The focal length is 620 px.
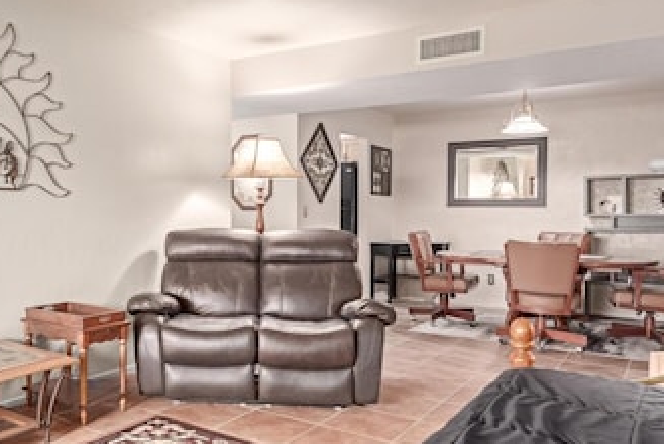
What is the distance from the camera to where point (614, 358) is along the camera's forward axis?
5.28 meters

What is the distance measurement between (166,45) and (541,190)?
506cm

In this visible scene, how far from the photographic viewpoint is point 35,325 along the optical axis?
10.5 ft

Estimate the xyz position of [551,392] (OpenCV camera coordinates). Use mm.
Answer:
(547, 442, 1737)

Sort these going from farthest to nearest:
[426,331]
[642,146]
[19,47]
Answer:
[642,146]
[426,331]
[19,47]

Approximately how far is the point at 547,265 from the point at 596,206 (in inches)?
99.4

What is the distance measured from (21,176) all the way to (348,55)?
2.49 meters

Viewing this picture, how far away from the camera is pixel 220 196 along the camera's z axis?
508cm

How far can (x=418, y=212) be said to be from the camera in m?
8.49

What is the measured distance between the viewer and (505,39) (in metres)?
4.19

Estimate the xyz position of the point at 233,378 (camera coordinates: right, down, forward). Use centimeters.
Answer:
(-58, 89, 348)

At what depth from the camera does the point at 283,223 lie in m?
6.67

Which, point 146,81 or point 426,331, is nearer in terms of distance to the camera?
point 146,81

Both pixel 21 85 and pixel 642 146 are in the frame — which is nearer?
pixel 21 85

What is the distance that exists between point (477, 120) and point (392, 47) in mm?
3856

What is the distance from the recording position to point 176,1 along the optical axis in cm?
365

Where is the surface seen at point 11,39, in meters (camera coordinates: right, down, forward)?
(-1.83, -1.05, 3.26)

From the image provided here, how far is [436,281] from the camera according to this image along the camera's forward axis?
660 centimetres

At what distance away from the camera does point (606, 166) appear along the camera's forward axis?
7606 millimetres

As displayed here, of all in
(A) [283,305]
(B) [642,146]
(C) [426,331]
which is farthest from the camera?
(B) [642,146]

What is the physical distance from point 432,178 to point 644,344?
3.26m

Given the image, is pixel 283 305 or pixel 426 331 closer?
pixel 283 305

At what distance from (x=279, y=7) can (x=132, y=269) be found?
2009 mm
